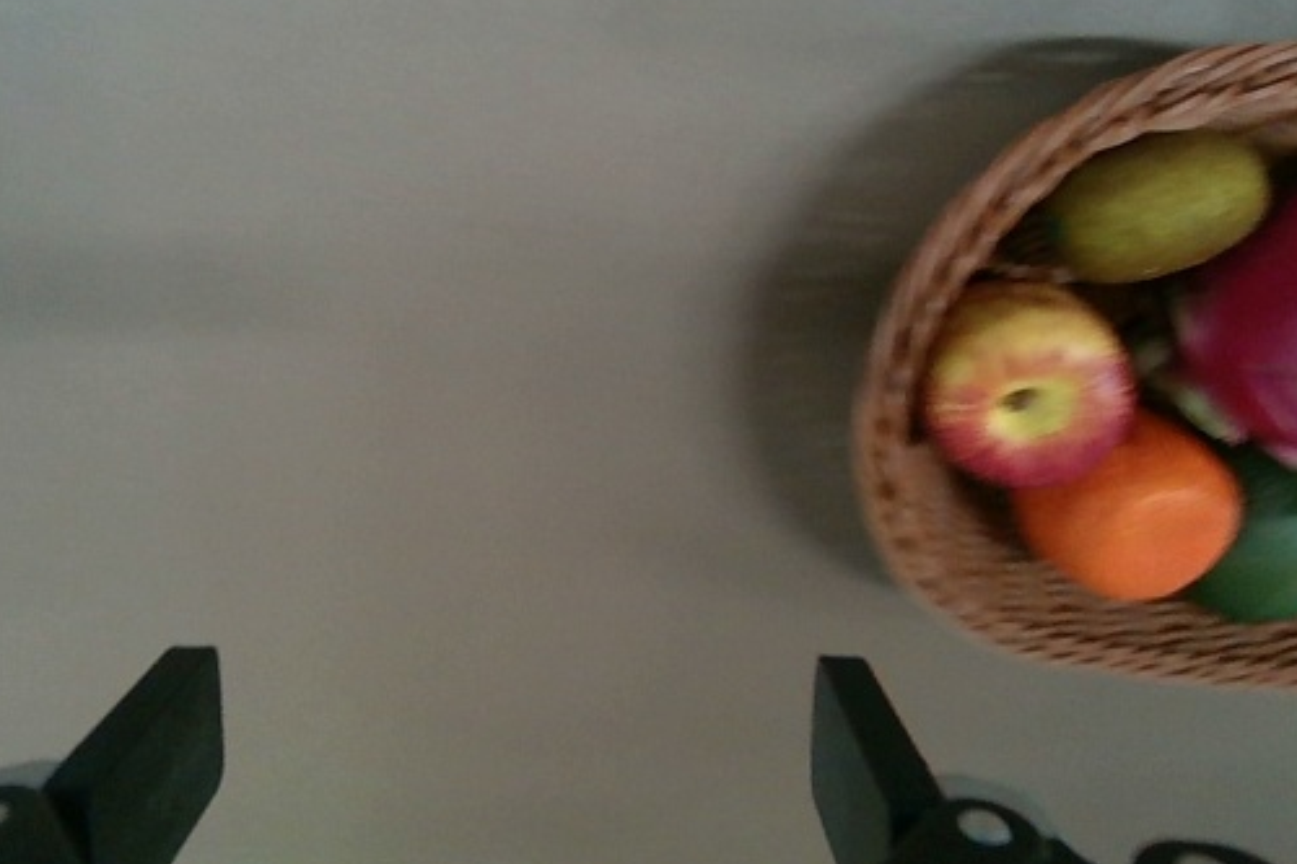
Operator: For the basket seen at column 1295, row 94 to end up at the apple seen at column 1031, row 398, does it shift right or left?
Robot: left
Operator: To reach the apple seen at column 1031, row 398, which way would the dragon fruit seen at column 1290, row 320 need to slide across the image, right or left?
Robot: left
Operator: Assess: is the yellow fruit seen at column 1158, row 203 narrow enough for a finger spread of 80 millimeters?
Robot: yes
Operator: To get the dragon fruit seen at column 1290, row 320 onto the basket seen at column 1295, row 94, is the required image direction down or up?
Robot: up
Operator: Given a 28 millimeters finger opening, is the apple seen at column 1031, row 398 narrow enough?
Robot: no
